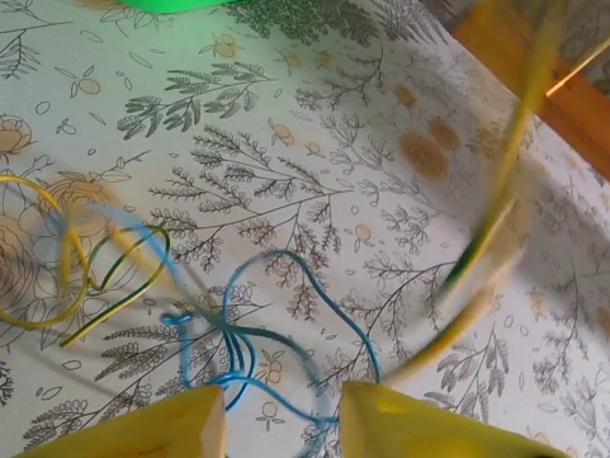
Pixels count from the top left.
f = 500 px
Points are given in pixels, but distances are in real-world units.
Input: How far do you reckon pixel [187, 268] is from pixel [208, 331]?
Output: 3 cm
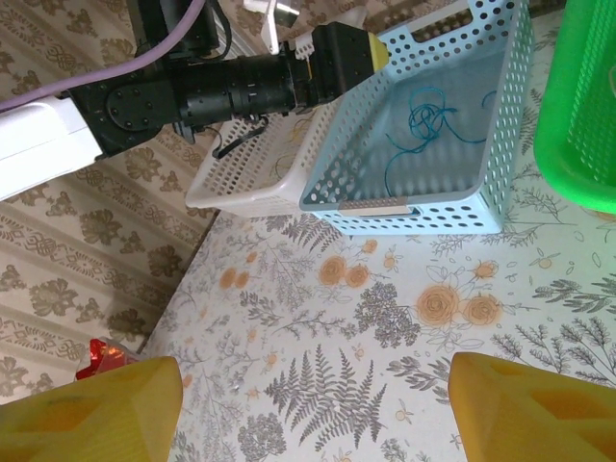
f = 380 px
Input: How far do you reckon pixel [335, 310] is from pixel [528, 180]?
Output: 24 cm
